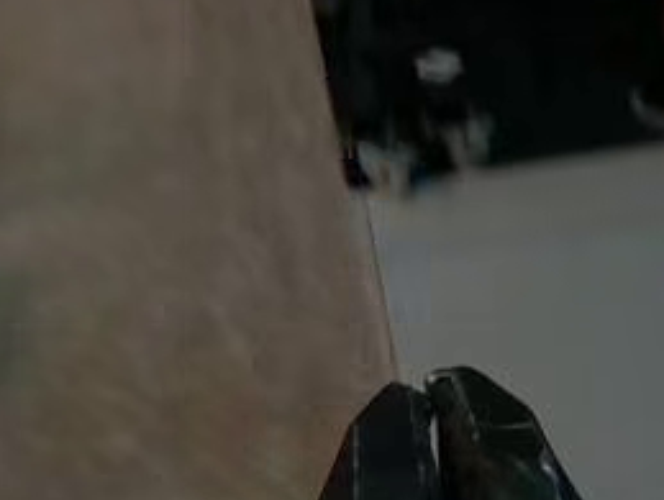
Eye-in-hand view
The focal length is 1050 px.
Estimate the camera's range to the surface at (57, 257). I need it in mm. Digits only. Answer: 318
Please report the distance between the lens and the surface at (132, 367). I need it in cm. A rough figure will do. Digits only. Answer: 27
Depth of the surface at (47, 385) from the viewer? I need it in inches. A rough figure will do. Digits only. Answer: 11
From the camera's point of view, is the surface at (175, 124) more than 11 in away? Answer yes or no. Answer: yes
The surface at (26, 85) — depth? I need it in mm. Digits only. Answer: 413
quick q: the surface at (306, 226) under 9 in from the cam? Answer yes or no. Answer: no
